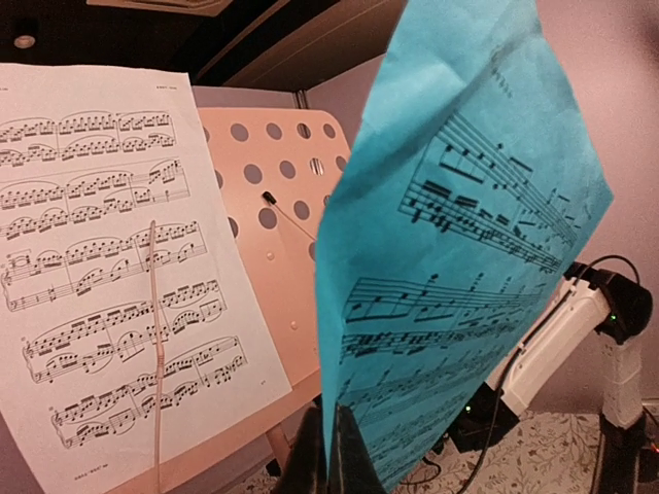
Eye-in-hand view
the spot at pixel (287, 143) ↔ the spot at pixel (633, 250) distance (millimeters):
696
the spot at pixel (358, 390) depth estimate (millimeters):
103
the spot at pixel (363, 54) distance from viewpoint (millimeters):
2842
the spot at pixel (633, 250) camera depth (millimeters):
524
